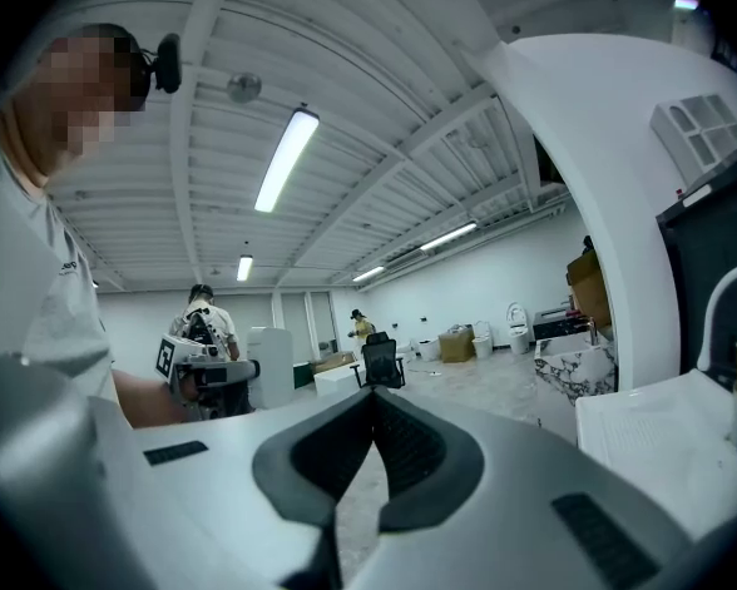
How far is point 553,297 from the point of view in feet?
9.110

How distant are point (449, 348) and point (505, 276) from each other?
2.007m

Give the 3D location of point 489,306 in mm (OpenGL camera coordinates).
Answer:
(2684, -256, -3768)

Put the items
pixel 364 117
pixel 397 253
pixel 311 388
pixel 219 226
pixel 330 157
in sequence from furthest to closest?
pixel 397 253 → pixel 311 388 → pixel 219 226 → pixel 330 157 → pixel 364 117

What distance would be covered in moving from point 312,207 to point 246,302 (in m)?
3.438

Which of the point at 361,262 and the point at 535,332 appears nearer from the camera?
the point at 535,332

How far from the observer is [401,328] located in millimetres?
5581

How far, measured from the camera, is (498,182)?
2287mm

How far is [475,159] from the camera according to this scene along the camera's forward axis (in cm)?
187.0

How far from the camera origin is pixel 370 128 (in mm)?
1402

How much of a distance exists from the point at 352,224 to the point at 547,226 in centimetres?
386.3

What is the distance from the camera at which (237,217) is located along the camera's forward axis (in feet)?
7.149

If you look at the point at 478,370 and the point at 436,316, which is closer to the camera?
the point at 478,370

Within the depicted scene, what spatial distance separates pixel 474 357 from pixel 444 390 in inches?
62.36

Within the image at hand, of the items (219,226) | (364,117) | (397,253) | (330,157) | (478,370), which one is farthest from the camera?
(397,253)

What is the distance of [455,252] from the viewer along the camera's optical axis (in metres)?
4.200

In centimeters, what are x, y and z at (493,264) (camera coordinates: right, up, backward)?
(275.1, 66.6, -369.5)

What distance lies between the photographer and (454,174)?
2150 mm

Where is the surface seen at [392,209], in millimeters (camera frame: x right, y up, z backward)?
(382, 1359, -2850)

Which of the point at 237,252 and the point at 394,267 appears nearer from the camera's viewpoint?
the point at 237,252

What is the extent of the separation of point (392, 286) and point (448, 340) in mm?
2473

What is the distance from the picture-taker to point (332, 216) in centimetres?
257.2

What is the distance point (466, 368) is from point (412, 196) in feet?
10.244
